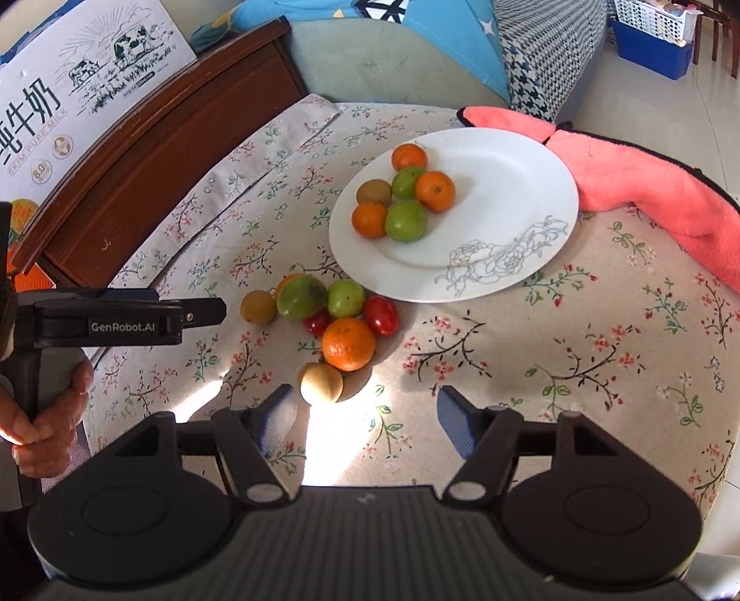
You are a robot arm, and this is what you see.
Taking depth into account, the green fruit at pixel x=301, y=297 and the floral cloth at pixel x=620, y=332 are 21 cm apart.
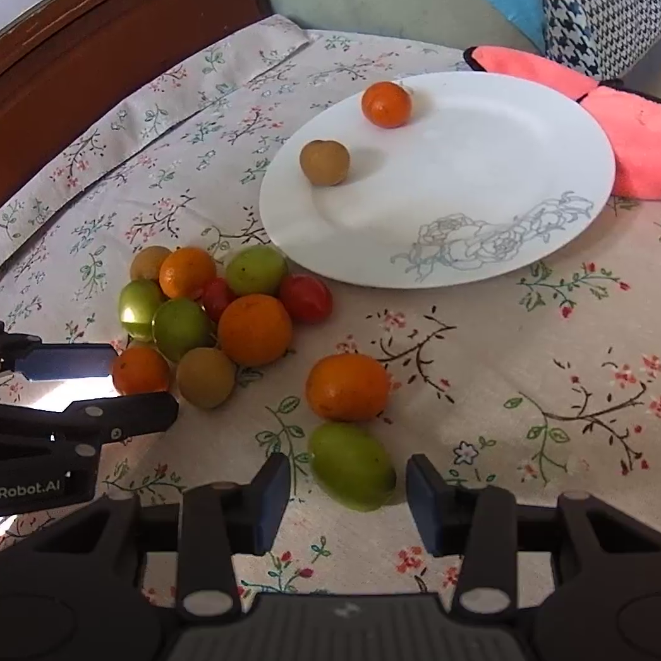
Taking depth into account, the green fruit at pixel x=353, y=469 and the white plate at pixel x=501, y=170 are 19 cm apart.
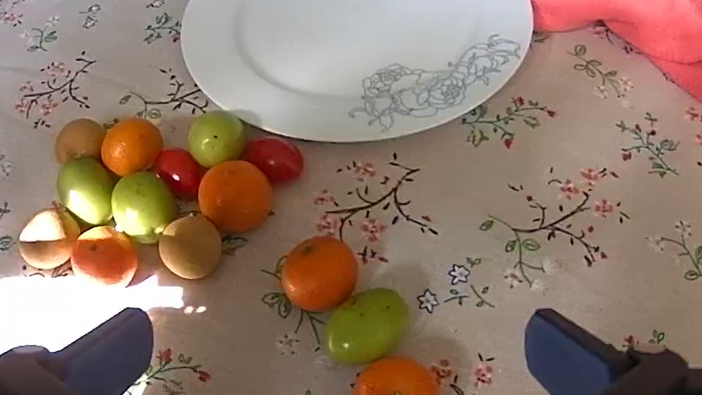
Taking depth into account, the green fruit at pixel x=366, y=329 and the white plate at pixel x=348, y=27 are 19 cm apart.
